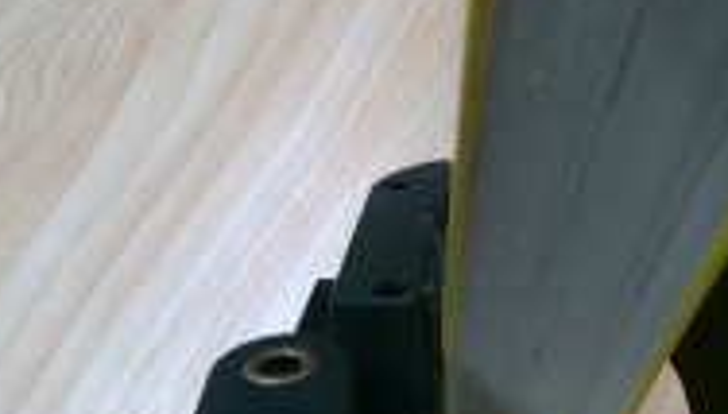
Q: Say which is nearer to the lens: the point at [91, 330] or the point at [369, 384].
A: point at [369, 384]
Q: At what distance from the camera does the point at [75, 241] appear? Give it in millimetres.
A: 208
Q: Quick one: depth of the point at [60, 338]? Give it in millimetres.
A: 191
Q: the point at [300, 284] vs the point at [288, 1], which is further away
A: point at [288, 1]
